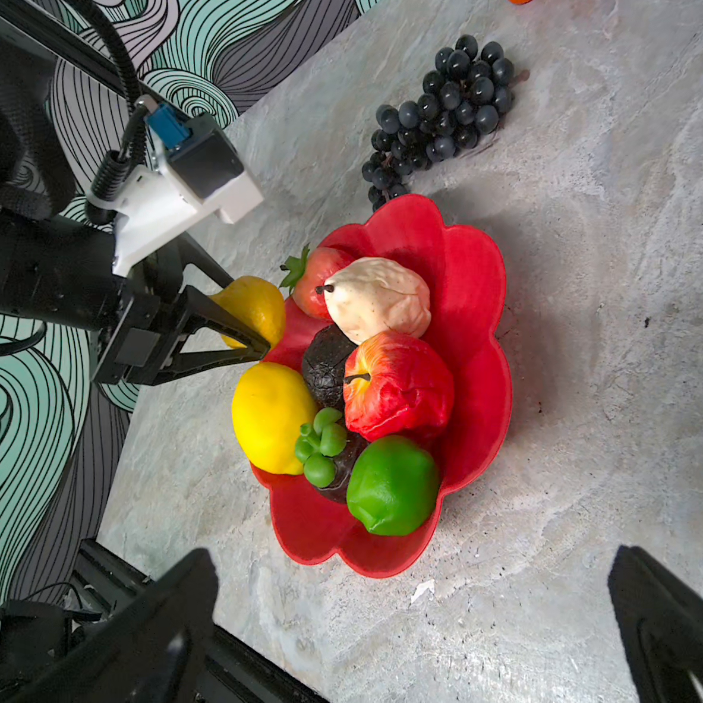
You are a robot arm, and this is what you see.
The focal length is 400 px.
Direction to move the gripper sideways, away from the lemon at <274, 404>: right.
Best lateral move for the gripper to line up with the red fruit at <310, 268>: left.
The displacement taking the red fruit at <310, 268> to the avocado at <330, 350>, expressed in the camera's left/right, up/down and forward/back, is 0.020 meters to the right, 0.062 meters down and 0.019 meters back.
